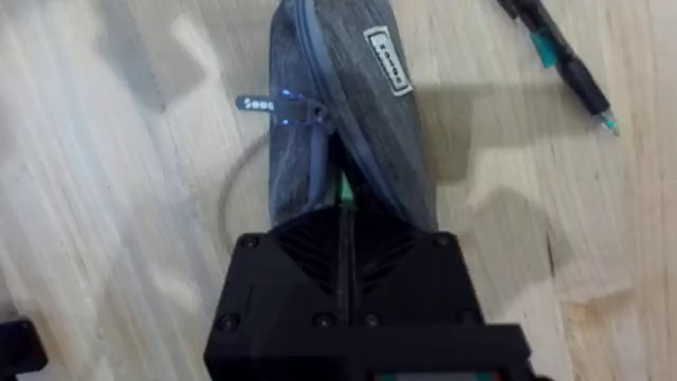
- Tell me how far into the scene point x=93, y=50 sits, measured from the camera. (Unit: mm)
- About 265 millimetres.
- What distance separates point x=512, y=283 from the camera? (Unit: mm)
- About 260 millimetres.
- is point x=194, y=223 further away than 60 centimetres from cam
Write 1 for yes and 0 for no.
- 0
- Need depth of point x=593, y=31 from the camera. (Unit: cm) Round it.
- About 22 centimetres.
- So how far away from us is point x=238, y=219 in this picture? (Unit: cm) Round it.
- About 28 centimetres.
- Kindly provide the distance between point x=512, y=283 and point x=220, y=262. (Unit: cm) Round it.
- About 21 centimetres.
